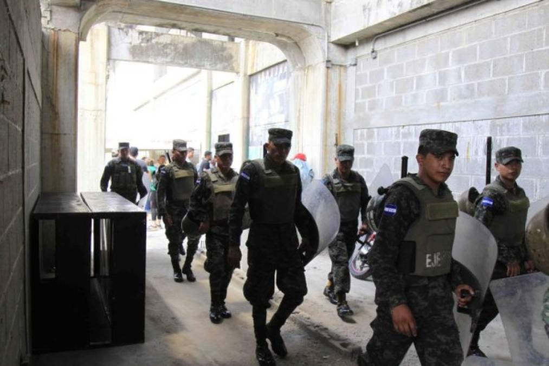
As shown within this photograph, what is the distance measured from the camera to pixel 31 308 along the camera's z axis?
11.8 ft

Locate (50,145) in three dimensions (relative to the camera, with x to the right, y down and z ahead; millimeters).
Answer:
(-2940, -491, 6543)

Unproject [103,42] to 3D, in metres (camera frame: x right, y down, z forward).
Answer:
(-3.79, -3.13, 11.05)

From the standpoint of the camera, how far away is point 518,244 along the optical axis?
12.4ft

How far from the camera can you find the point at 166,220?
615 centimetres

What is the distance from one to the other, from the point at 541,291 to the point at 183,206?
14.0ft

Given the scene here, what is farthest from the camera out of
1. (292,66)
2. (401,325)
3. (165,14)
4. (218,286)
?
(292,66)

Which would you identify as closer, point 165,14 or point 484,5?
point 484,5

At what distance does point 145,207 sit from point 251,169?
353 inches

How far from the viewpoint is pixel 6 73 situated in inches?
73.3

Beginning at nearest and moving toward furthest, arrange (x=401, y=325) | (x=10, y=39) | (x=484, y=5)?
(x=10, y=39) < (x=401, y=325) < (x=484, y=5)

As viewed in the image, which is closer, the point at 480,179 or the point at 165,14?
the point at 480,179

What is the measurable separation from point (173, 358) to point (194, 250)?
8.60 ft

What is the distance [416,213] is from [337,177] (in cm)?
265

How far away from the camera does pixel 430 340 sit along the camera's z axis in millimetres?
2441

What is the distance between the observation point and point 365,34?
25.2 ft

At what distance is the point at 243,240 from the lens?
815cm

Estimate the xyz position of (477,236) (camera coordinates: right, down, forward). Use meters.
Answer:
(1.18, 0.31, 2.88)

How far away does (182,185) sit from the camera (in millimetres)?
6254

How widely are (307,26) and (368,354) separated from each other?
6508 millimetres

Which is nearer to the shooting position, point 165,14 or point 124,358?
point 124,358

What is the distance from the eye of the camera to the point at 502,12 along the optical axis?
18.1 feet

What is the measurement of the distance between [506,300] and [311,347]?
1.64 m
